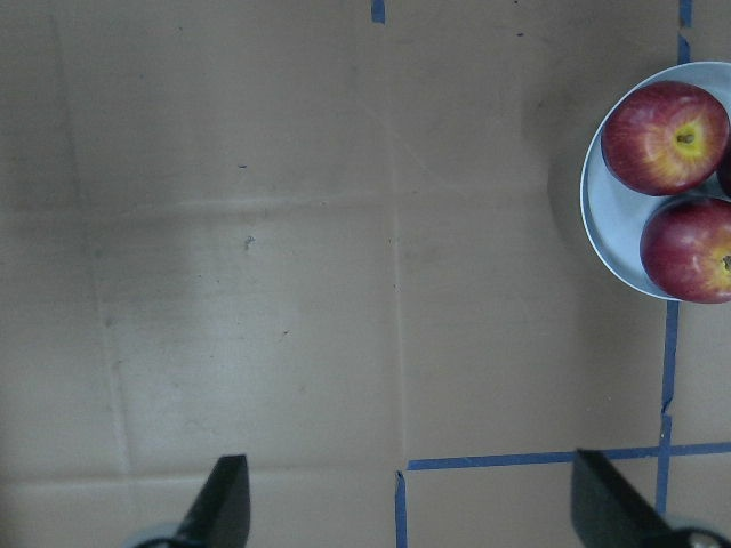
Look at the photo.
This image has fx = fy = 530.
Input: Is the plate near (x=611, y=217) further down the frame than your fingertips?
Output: No.
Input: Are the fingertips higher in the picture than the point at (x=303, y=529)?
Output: Yes.
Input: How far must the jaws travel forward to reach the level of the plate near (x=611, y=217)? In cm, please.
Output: 27.8 centimetres more.
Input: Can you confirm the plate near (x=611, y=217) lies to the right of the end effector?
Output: yes
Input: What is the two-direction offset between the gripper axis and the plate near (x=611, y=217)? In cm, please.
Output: The gripper should go 18.6 centimetres right and 7.9 centimetres up.
